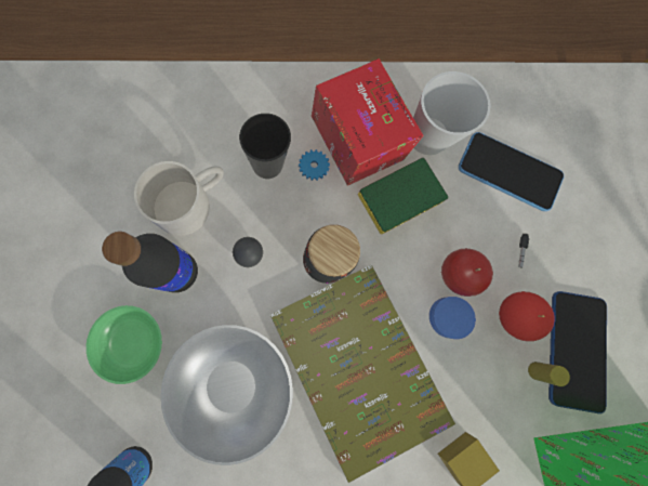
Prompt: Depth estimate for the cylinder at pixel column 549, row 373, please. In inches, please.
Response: 23.3 in

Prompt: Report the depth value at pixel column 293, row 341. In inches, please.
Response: 23.5 in

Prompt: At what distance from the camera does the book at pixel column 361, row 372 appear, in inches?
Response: 23.6 in

